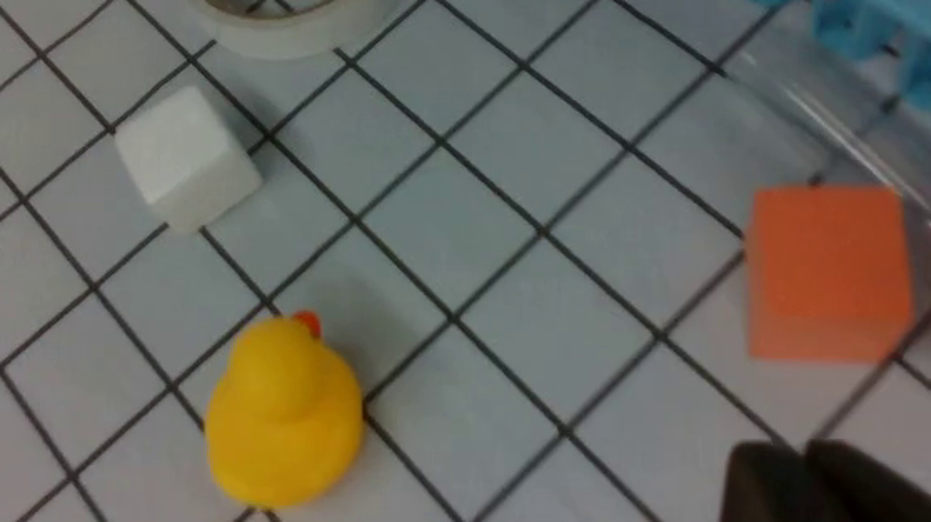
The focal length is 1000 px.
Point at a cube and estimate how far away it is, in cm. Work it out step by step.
Pixel: (828, 274)
Opposite edges: (830, 185), (830, 362)
Size in pixels = 362 - 185 = 177 px
Physical size: about 6.1 cm
Distance from the camera = focal length * physical size / size in pixels = 1000 * 6.1 / 177 = 34.5 cm
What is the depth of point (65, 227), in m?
0.431
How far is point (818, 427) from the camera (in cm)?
34.2
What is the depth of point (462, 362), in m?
0.376
